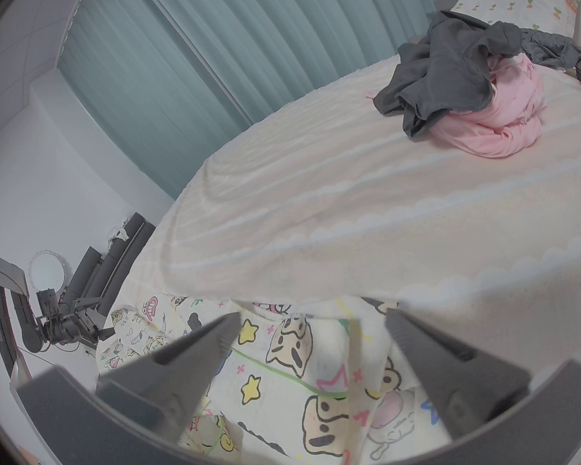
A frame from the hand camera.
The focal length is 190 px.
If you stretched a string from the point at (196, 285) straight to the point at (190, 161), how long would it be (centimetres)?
Approx. 193.2 cm
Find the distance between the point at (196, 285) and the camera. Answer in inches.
Approx. 11.6 in
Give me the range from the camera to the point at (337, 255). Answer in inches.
Approx. 6.8 in
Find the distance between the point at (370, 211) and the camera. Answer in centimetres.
Approx. 18.0 cm
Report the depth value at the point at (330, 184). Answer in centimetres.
Approx. 24.8 cm
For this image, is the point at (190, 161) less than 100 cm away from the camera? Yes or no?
No
